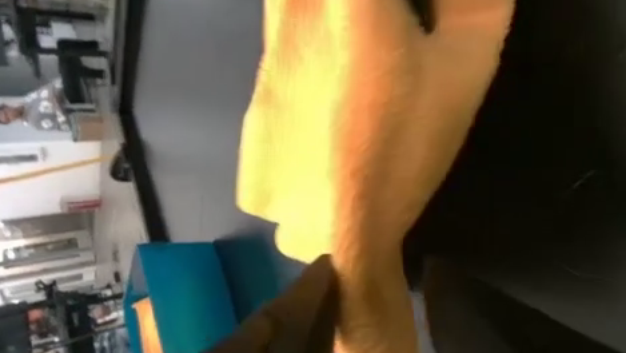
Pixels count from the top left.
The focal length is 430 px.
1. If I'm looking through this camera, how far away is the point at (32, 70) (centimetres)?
413.5 centimetres
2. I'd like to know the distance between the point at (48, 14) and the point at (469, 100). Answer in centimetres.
491.9 centimetres
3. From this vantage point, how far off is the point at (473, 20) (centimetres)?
10.5 centimetres
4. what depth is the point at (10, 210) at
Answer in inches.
212.3 inches
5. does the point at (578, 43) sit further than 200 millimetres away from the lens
no
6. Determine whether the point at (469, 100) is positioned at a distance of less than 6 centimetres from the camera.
no
